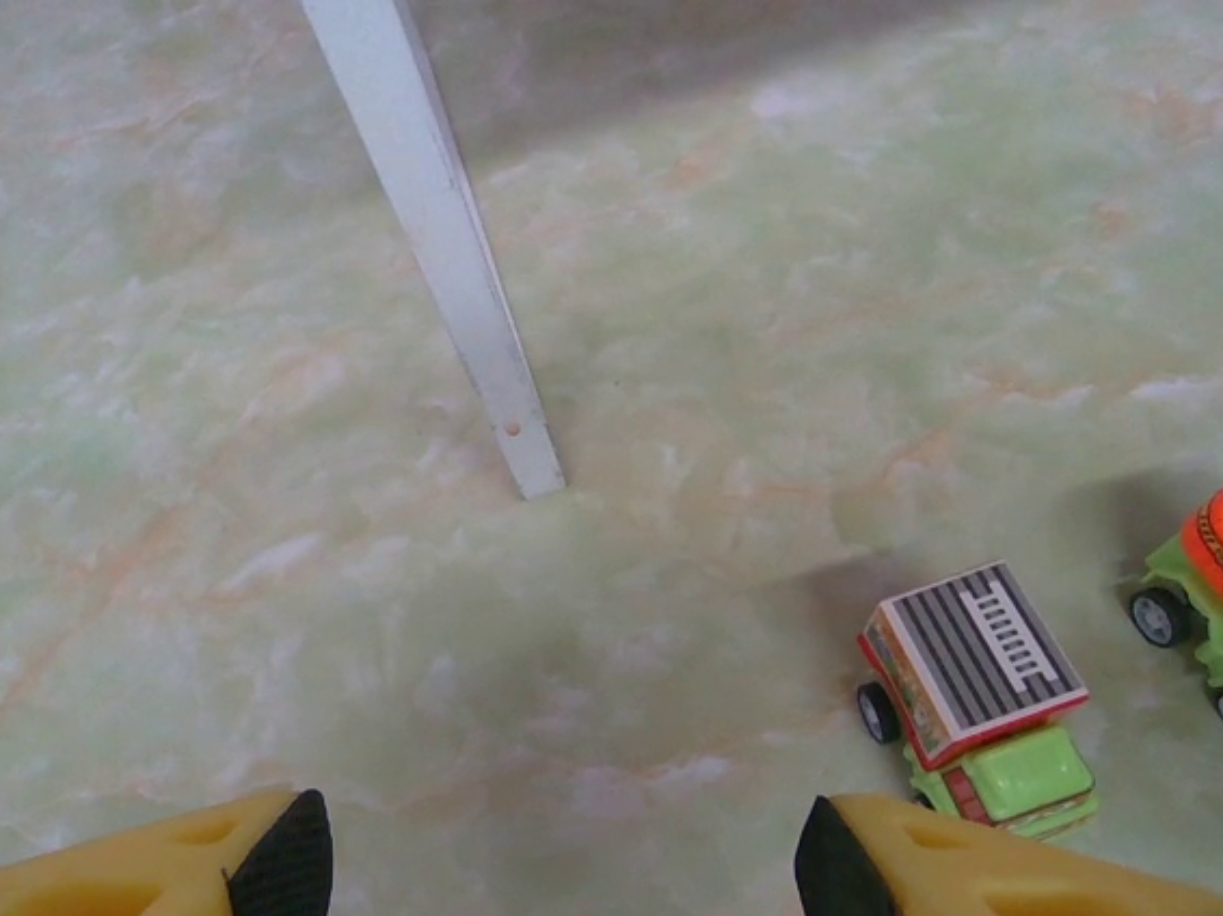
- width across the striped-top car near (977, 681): 4 cm
